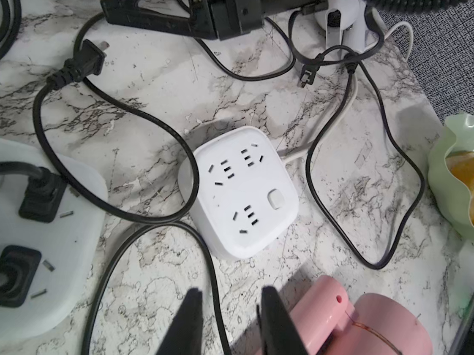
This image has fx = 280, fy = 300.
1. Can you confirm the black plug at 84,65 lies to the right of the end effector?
nope
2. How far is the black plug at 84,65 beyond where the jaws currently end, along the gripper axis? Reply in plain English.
In the gripper's forward direction, the gap from the tips to the black plug at 84,65 measures 157 millimeters.
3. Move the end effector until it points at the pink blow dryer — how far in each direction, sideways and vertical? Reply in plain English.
Along its own axes, the gripper should go toward the pink blow dryer by 116 millimeters right and 149 millimeters down.
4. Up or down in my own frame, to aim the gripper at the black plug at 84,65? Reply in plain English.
To aim directly at the black plug at 84,65, the end effector must shift, in its own frame, up.
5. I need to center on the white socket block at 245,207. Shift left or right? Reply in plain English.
To bring the tool in line with the white socket block at 245,207, nudge it right.
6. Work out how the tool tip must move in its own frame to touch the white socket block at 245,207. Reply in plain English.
In the end effector's own frame, reaching the white socket block at 245,207 takes a move of 15 millimeters right, 66 millimeters down and 125 millimeters forward.
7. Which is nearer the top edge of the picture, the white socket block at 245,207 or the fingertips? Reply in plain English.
The white socket block at 245,207 is closer to the top edge than the fingertips.
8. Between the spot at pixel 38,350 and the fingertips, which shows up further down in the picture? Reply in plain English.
In the picture, the spot at pixel 38,350 appears further down.
